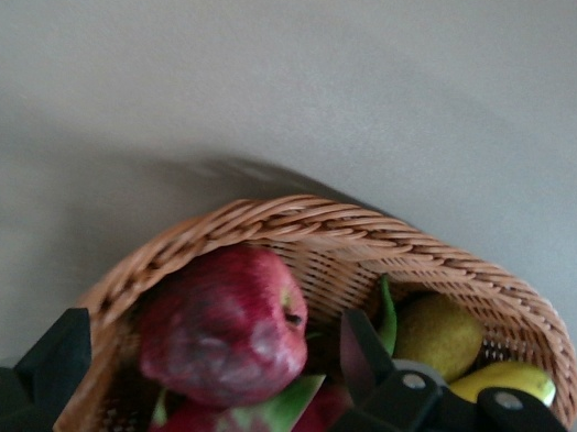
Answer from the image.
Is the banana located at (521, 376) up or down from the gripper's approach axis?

down

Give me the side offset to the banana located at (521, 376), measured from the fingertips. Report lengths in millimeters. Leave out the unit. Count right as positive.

178

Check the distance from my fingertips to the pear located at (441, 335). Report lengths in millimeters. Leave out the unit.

163

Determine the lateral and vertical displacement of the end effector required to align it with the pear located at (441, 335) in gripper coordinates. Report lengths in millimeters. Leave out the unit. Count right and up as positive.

(130, -44)

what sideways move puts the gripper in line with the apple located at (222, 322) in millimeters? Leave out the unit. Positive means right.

2

